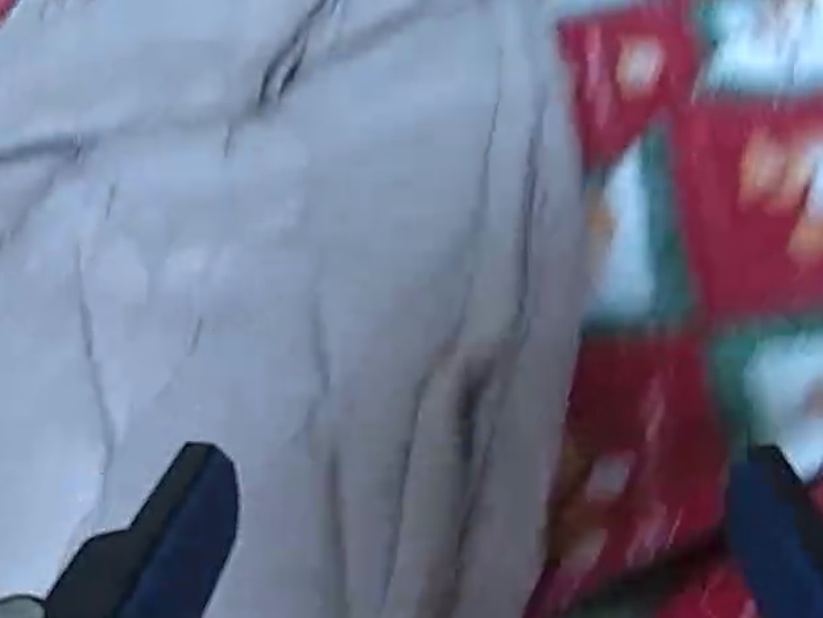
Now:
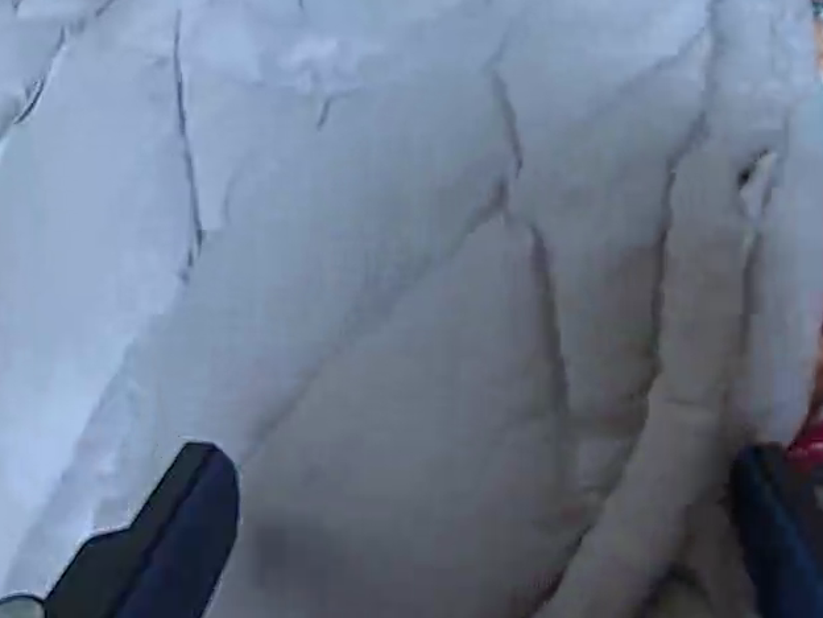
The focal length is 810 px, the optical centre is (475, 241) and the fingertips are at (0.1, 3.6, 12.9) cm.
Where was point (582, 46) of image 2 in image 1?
[378, 278]
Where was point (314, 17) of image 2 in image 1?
[186, 234]
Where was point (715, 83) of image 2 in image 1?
[466, 303]
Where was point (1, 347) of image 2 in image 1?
out of view
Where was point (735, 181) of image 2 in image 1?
[465, 402]
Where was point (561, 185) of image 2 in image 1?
[350, 401]
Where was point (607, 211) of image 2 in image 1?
[378, 428]
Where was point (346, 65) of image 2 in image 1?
[212, 281]
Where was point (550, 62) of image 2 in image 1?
[352, 282]
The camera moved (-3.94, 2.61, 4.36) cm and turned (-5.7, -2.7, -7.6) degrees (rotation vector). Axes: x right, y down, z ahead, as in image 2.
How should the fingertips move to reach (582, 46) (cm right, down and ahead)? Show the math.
Same point in image 1: (378, 278)
Lens distortion: small
Corrected for the turn = (378, 278) rotated by (5.7, 2.7, 7.6) degrees = (418, 187)
Shift in x = 418 - 582 = -164 px
Pixels from centre = 418 - 475 = -57 px
Depth = (focal length * move right - pixels from centre * move ahead) / shift = (810 * (-3.94) - (-57) * 4.36) / (-164) = (-3191.4 - (-248.52)) / (-164) = -2942.88 / (-164) = 17.9 cm
Right of the camera = (x - centre x) * depth / focal length = (582 - 475) * 17.9 / 810 = 2.4 cm
Down from the camera = (y - centre y) * depth / focal length = (46 - 241) * 17.9 / 810 = -4.3 cm
From the fingertips = (right, down, depth) - fingertips = (2.4, -4.3, 17.9) - (0.1, 3.6, 12.9) = (2.3, -7.9, 5.0) cm
Would closing now pinch that exact spot? no
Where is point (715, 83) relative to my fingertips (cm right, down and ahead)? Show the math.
Same point in image 1: (466, 303)
Lens distortion: small
Corrected for the turn = (466, 303) rotated by (5.7, 2.7, 7.6) degrees = (501, 223)
Shift in x = 501 - 715 = -214 px
Pixels from centre = 501 - 475 = 26 px
Depth = (focal length * move right - pixels from centre * move ahead) / shift = (810 * (-3.94) - 26 * 4.36) / (-214) = (-3191.4 - 113.36) / (-214) = -3304.76 / (-214) = 15.4 cm
Right of the camera: about 4.8 cm
Down from the camera: about -3.1 cm
From the fingertips = (right, down, depth) - fingertips = (4.8, -3.1, 15.4) - (0.1, 3.6, 12.9) = (4.7, -6.7, 2.5) cm
Would closing now pinch that exact spot? no
